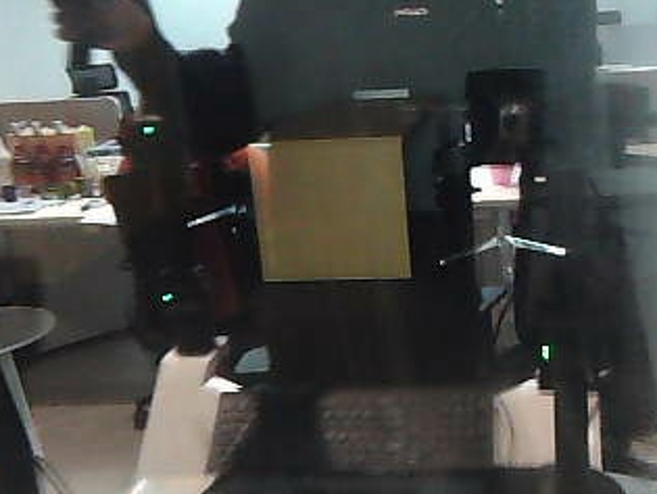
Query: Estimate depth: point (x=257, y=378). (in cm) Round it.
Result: Depth: 159cm.
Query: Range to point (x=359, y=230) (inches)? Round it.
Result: The depth is 61in.
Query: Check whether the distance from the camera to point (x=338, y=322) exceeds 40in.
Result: Yes.
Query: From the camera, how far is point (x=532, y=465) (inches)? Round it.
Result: The camera is 54in from point (x=532, y=465).
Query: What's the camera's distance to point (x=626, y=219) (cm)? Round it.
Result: Maybe 278cm.
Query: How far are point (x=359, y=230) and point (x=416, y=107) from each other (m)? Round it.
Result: About 0.22m, straight-line.
